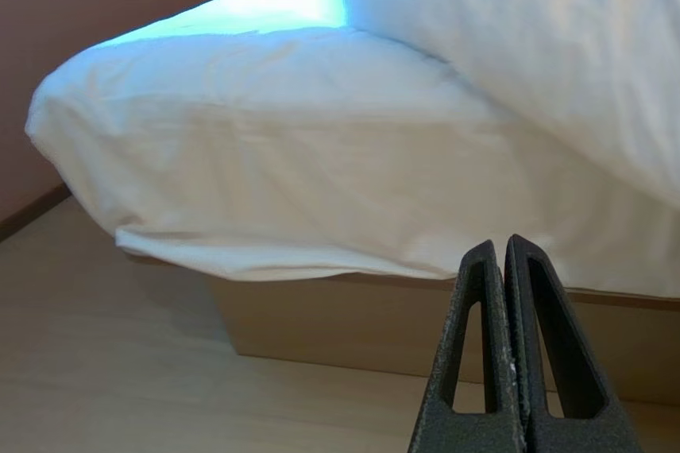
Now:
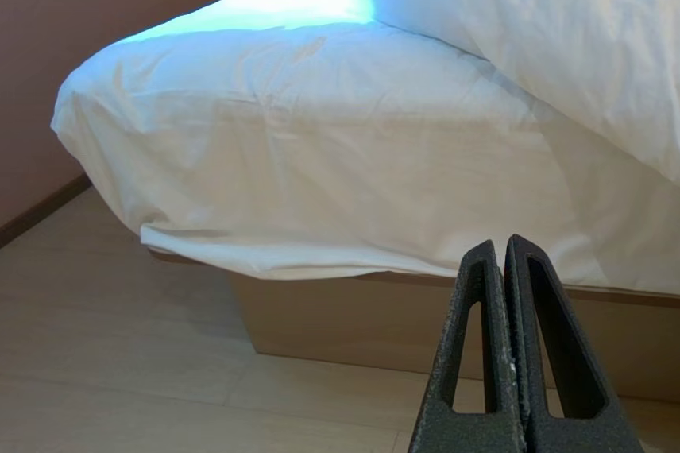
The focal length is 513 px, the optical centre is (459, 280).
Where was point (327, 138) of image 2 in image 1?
[294, 141]
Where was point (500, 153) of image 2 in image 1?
[463, 155]
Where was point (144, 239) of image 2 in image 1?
[119, 241]
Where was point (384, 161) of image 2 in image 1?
[350, 163]
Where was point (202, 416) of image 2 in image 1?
[180, 417]
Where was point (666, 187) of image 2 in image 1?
[626, 187]
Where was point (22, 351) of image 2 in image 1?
[5, 354]
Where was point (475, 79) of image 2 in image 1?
[438, 82]
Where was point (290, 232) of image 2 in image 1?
[262, 233]
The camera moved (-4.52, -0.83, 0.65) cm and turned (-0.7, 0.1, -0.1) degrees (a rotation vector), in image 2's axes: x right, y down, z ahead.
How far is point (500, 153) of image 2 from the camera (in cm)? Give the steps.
In image 1: (463, 155)
Lens distortion: small
Without the rotation = (463, 155) rotated by (0.7, -0.1, 0.1) degrees = (462, 148)
Disparity in x = 462 − 500 = -38 px
Pixels from centre = 462 − 459 = 3 px
Depth = (focal length × move right − pixels from centre × move ahead) / disparity = (513 × (-4.52) − 3 × 0.65) / (-38) = (-2318.76 − 1.95) / (-38) = -2320.71 / (-38) = 61.1 cm
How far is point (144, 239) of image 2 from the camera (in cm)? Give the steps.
In image 1: (119, 241)
Lens distortion: too large to triangulate
Depth ≈ 76.7 cm
